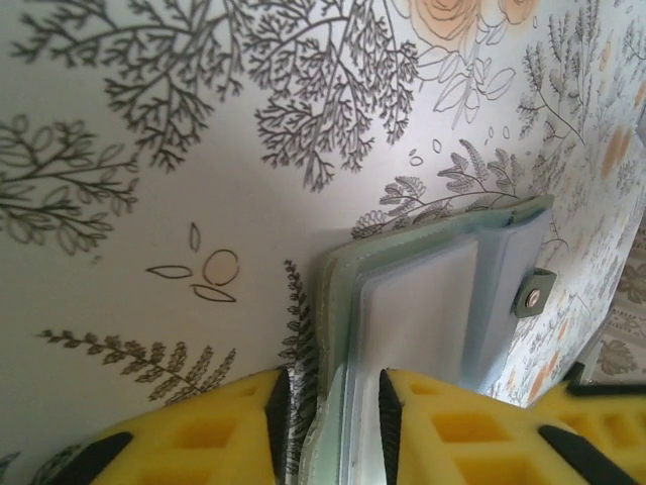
Q: How far does the spot at pixel [631, 223] lie from the point of view of this shot (m)?
A: 0.484 m
Q: How far does the spot at pixel [155, 205] lie from the point of view of this shot (m)?
A: 0.060 m
Q: Give the depth of the wallet at [424, 293] relative to the camera. (in m)
A: 0.114 m
Q: Which one's further back, the spot at pixel [353, 178] or the spot at pixel [506, 408]?
A: the spot at pixel [353, 178]
Q: The spot at pixel [448, 203] is how far from the camera (m)?
A: 0.127 m
